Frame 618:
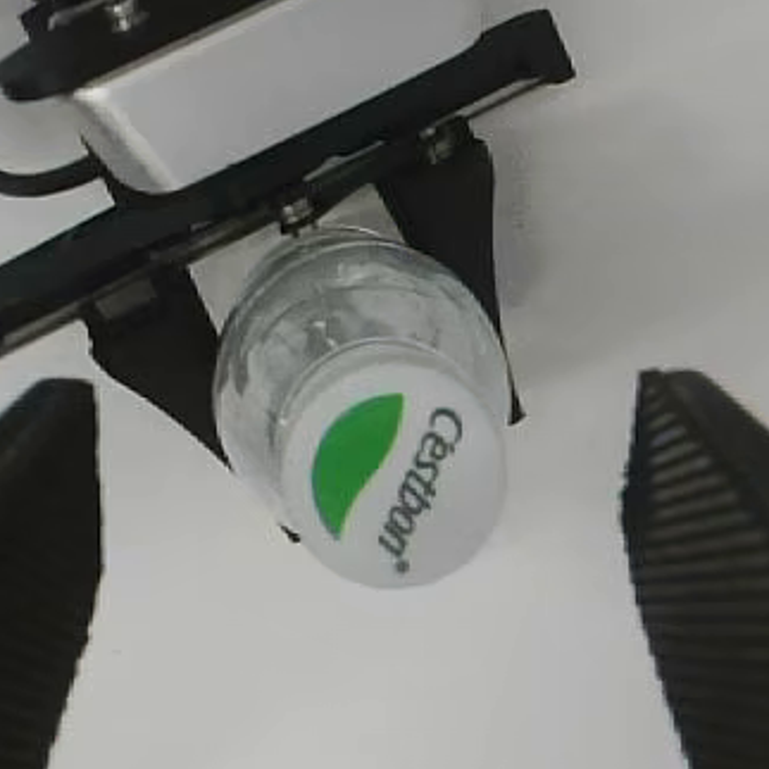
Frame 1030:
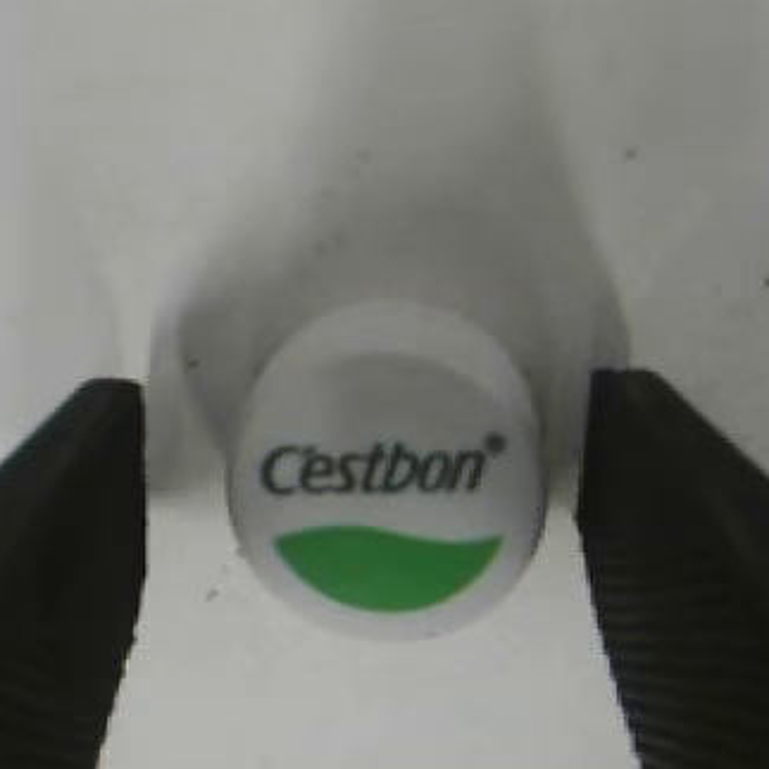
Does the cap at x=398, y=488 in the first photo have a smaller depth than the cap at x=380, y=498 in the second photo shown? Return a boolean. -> false
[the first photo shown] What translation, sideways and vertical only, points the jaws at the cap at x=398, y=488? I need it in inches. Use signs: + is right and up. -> 0, -1
